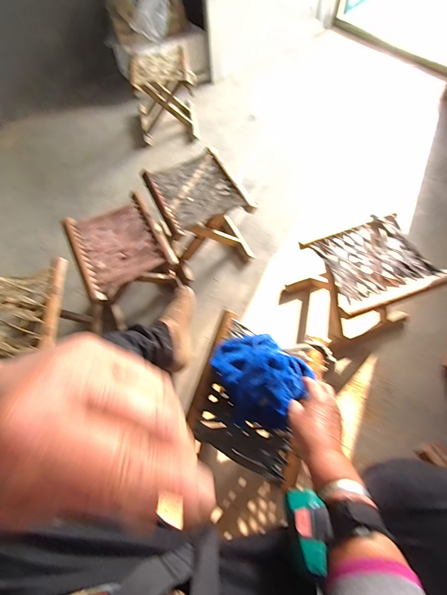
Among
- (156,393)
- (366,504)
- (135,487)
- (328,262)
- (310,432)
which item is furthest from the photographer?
(328,262)

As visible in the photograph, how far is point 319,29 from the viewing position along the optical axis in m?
1.636

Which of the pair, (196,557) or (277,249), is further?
(277,249)

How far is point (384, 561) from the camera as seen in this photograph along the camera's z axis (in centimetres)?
30.7

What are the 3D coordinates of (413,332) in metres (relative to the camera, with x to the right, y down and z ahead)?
(0.534, 0.095, 0.878)

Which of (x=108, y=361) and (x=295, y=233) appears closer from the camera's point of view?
(x=108, y=361)

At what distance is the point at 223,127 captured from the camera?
1.327m

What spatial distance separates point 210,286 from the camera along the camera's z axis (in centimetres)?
97.8

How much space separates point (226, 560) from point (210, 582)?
0.160 ft

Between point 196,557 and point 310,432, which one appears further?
point 310,432

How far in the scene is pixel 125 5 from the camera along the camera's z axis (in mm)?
1205

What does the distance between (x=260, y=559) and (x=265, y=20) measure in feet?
6.647

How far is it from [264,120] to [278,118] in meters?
0.084

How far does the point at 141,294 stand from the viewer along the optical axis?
3.089 feet

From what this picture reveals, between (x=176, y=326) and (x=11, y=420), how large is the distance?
0.724 metres

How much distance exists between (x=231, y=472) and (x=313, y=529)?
442 mm

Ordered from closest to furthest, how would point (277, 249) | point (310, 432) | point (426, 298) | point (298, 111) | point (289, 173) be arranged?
point (310, 432)
point (426, 298)
point (277, 249)
point (289, 173)
point (298, 111)

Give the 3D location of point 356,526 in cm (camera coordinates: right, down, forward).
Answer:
(13.7, 23.4, 33.0)

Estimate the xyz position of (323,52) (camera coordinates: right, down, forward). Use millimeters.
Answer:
(554, -1365, 1642)

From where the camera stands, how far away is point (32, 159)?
117.4 cm

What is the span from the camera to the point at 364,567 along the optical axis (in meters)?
0.304

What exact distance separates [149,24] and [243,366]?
1.418 metres

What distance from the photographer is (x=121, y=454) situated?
0.119 m
